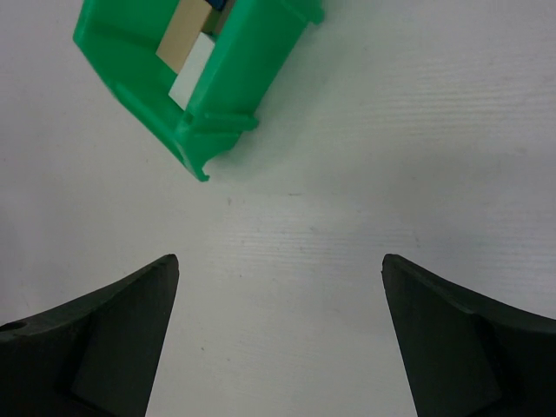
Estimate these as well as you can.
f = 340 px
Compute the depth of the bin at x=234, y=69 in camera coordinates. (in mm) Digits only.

202

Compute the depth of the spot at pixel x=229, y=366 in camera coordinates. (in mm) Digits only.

333

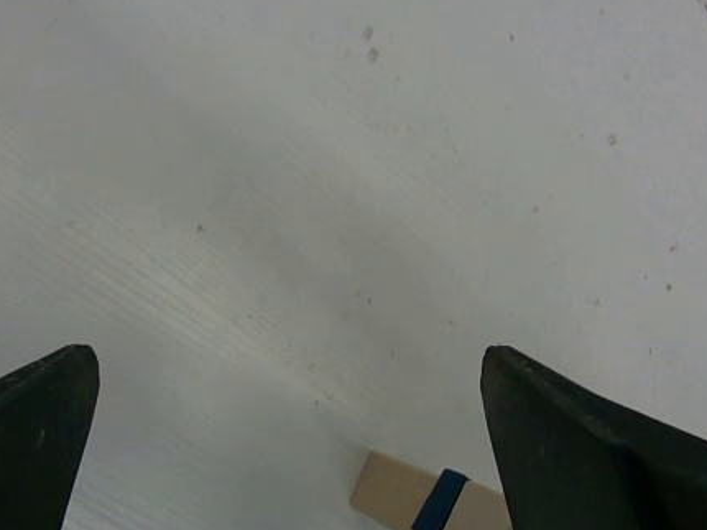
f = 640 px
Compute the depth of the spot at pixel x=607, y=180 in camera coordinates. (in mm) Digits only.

429

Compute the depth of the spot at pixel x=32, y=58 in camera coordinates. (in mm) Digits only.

271

